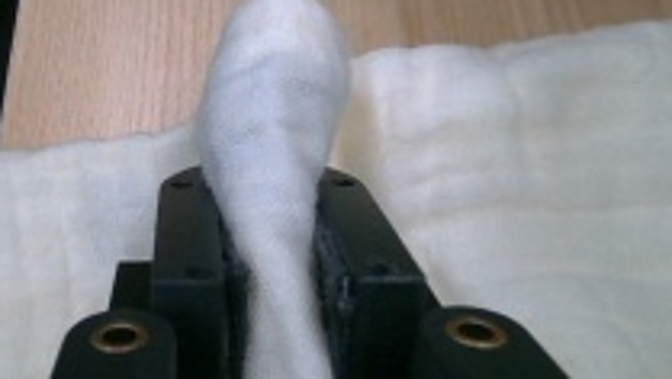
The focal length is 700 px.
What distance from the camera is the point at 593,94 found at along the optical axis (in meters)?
0.134

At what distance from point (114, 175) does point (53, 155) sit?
0.018 meters

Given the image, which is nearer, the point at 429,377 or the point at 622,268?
the point at 429,377

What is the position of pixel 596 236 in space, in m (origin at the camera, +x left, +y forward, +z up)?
(-0.041, 0.125, -0.008)

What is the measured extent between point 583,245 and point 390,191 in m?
0.031

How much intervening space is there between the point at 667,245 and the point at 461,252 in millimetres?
35

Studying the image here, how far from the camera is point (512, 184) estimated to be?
12.8 cm

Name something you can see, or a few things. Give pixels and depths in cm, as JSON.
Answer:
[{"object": "cloth", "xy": [628, 187], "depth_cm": 12.7}]

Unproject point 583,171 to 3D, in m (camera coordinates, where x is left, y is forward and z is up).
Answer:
(-0.041, 0.128, 0.003)

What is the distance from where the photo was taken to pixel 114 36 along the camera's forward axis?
14.4cm

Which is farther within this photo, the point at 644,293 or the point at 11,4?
the point at 11,4

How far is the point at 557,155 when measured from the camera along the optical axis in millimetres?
129

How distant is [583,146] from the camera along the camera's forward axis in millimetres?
130

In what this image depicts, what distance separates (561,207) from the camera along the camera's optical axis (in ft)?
0.414

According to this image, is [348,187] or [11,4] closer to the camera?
[348,187]

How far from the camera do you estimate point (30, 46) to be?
143 mm

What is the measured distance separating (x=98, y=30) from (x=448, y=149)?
0.252ft

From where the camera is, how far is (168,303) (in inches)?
2.76
